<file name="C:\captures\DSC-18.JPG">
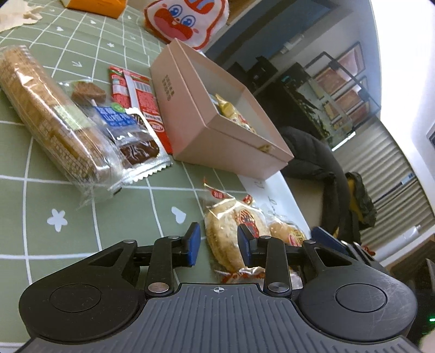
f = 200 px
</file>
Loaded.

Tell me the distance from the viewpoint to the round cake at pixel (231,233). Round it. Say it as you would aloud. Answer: Sixteen centimetres.
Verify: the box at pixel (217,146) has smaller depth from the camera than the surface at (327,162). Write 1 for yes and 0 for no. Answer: 1
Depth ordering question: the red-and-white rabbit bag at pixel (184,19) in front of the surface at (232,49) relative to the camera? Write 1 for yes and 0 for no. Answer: 1
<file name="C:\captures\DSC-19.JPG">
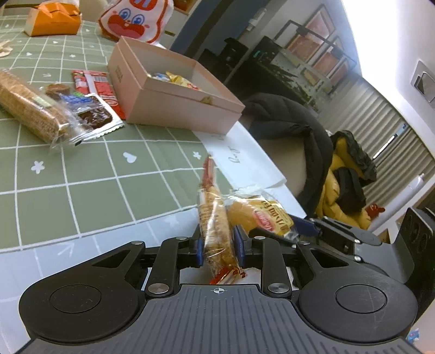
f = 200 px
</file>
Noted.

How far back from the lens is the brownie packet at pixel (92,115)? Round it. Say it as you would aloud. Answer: Nineteen centimetres.
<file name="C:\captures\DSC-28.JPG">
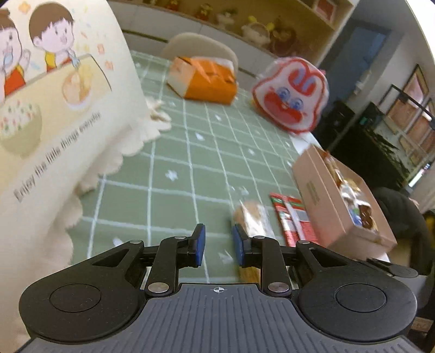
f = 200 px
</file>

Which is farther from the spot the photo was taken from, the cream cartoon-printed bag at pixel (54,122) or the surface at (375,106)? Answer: The surface at (375,106).
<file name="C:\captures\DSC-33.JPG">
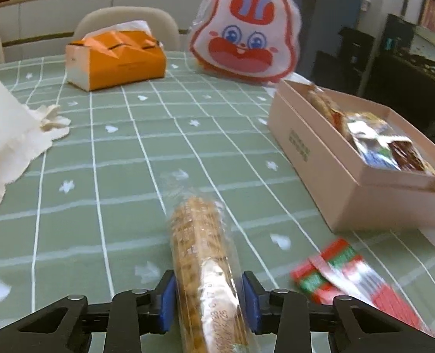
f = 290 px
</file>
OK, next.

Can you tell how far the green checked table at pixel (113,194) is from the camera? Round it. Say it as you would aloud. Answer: Twenty-two centimetres.
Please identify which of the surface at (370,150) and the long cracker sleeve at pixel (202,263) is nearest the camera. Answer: The long cracker sleeve at pixel (202,263).
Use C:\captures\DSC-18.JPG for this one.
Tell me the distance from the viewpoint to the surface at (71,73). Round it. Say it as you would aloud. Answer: Sixteen centimetres.
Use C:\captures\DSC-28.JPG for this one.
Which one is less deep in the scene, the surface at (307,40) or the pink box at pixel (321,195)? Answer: The pink box at pixel (321,195).
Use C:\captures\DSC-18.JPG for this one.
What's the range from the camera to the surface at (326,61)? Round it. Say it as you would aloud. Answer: Two hundred three centimetres.
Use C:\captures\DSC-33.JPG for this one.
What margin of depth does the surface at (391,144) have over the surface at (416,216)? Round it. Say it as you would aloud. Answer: Six centimetres.
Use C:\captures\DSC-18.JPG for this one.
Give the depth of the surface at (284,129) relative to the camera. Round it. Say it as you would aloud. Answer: Seventy-four centimetres.
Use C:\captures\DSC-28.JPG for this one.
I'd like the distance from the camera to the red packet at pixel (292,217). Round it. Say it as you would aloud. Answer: Twenty-seven centimetres.
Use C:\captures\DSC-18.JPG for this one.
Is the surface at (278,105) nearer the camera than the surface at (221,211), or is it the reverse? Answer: The surface at (221,211).
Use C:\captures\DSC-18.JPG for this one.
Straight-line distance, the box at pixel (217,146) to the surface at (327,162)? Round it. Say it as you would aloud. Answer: Fifty-nine centimetres.
